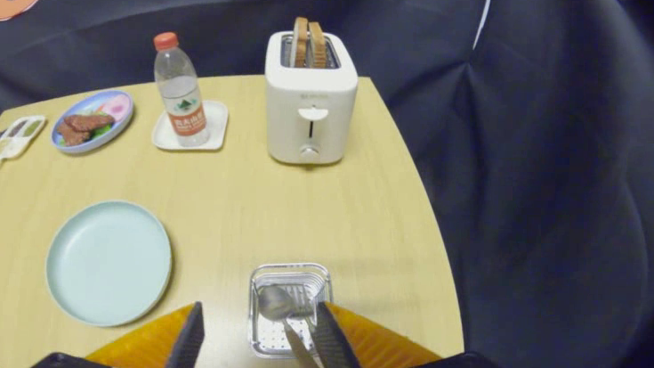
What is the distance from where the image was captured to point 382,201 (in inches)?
17.23

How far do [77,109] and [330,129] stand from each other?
0.583 metres

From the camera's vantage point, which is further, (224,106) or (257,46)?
(257,46)

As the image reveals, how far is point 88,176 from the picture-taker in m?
0.375

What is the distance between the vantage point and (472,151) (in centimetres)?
76.3

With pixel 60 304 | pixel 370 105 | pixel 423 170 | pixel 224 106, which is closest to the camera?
pixel 60 304

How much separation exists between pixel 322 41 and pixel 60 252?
1.702 feet

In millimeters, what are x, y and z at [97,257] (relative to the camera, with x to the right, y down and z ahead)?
(-308, 120, 287)

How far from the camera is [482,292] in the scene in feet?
2.266

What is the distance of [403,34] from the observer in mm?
668

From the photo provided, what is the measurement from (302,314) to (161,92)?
0.393 m

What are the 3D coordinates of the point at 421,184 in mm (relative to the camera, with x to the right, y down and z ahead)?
(161, 1, 469)

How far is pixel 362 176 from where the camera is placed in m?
0.465

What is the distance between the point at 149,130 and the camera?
47.0cm

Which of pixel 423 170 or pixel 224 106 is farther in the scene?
pixel 423 170

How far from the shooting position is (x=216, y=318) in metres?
0.284

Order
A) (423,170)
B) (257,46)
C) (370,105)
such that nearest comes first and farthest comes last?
(370,105) → (257,46) → (423,170)

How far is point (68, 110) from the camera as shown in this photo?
430 millimetres

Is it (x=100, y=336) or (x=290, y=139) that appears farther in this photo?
(x=290, y=139)

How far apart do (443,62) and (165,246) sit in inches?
33.73

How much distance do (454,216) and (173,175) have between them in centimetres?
81.2

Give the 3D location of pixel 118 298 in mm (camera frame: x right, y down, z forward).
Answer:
(-253, 170, 263)

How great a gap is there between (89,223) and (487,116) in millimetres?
920
